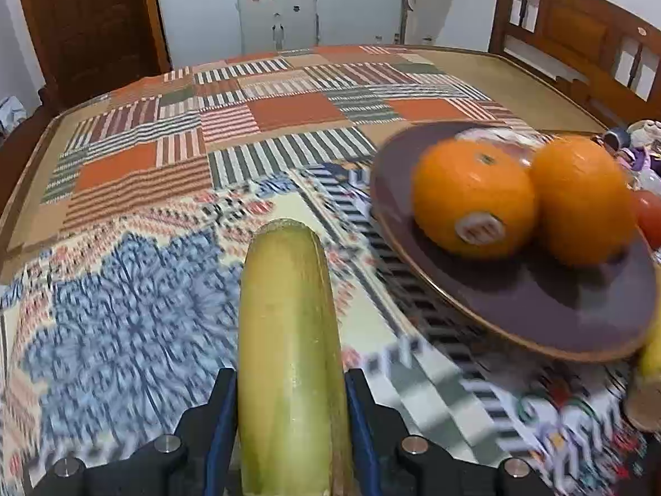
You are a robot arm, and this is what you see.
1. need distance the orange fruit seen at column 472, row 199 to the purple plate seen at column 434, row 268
Estimated: 3.5 cm.
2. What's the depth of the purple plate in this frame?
Looks like 14.1 cm.
